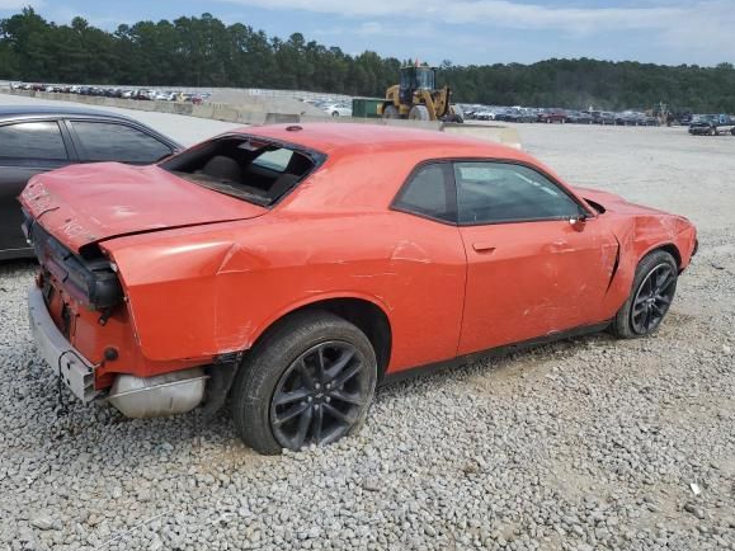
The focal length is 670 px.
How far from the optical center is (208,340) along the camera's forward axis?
9.07 feet

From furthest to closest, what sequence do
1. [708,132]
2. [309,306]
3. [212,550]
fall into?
[708,132] → [309,306] → [212,550]

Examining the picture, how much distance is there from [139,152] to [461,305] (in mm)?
4169

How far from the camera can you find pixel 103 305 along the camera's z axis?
2.64m

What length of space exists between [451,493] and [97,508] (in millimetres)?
1574

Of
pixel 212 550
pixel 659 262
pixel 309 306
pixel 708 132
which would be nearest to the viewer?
pixel 212 550

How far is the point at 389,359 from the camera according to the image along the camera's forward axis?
3.53 metres

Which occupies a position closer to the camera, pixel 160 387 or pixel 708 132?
pixel 160 387

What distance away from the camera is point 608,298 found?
15.1 feet

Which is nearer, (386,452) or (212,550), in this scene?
(212,550)

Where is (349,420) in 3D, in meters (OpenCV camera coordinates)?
(-0.09, 0.75, 3.41)

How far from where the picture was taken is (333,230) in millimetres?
3140

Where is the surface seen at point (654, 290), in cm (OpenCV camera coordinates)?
(219, 11, 513)

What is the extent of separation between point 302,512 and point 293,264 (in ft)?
3.55

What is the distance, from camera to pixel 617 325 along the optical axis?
4.99 metres

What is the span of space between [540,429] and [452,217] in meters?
1.29

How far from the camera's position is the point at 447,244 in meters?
3.53

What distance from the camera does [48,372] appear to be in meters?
3.97

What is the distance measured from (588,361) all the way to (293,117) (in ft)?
72.1

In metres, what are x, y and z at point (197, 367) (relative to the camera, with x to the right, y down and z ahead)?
(-0.75, 0.40, 2.91)

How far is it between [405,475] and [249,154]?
210cm

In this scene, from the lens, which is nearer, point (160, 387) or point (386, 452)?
point (160, 387)

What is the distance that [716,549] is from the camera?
9.44 ft
